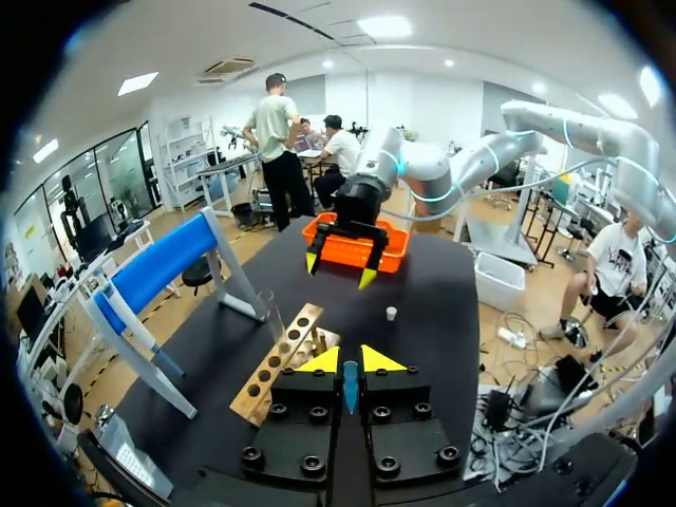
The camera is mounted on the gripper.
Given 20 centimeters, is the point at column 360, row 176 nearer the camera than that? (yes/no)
No.
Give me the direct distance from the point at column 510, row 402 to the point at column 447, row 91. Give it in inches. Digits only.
211.2
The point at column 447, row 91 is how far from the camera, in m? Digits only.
3.426
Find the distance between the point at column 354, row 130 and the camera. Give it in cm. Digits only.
399.9
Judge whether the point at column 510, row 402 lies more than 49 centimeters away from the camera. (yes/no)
Yes.
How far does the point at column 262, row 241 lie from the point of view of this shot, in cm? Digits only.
229.7
